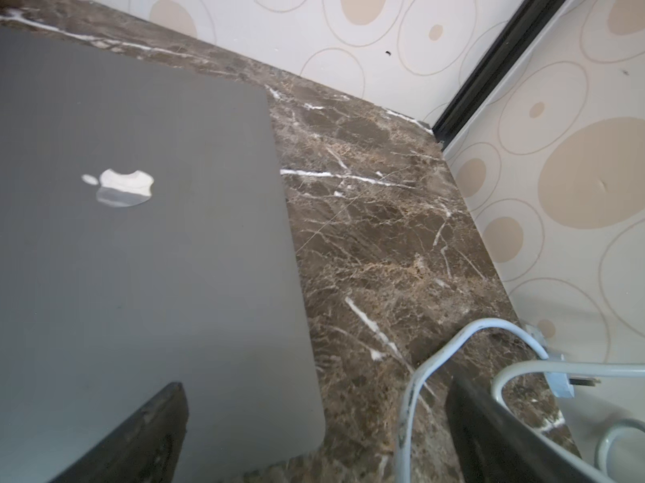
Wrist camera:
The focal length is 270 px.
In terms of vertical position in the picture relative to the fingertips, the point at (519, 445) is further down.
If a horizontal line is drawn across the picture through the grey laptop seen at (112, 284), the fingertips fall below it.
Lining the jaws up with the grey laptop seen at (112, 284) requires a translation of 109 millimetres left and 5 millimetres up.
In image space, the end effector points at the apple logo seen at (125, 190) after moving up.
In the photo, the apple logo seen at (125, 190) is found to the left of the gripper.
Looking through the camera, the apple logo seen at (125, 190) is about 173 millimetres away.
